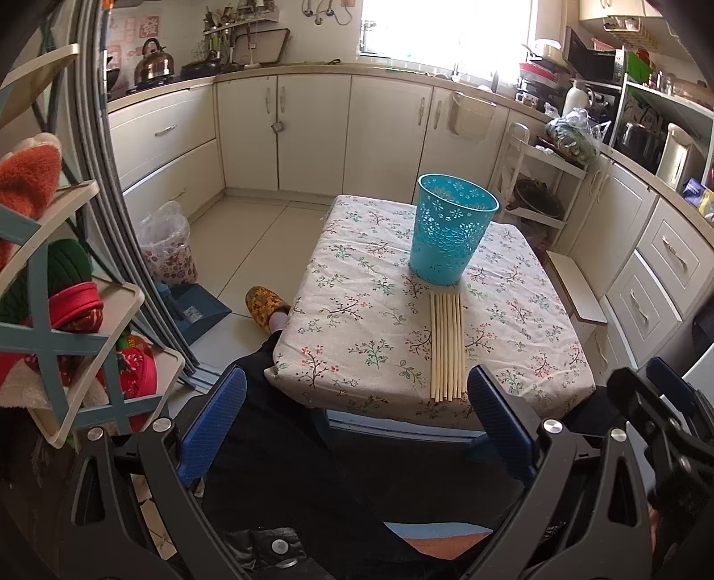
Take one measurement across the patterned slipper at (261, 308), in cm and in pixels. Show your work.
Actual size: about 10.9 cm
Edges: (253, 318), (275, 293)
Apparent size = sqrt((275 - 253)^2 + (318 - 293)^2) = 33 px
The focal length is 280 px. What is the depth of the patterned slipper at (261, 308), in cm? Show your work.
Distance = focal length * actual size / apparent size = 280 * 10.9 / 33 = 92.5 cm
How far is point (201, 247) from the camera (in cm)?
115.9
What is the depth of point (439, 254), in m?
0.415
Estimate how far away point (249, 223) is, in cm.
131.9
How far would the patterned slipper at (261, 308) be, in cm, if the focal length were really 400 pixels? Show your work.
Distance = focal length * actual size / apparent size = 400 * 10.9 / 33 = 132.1 cm
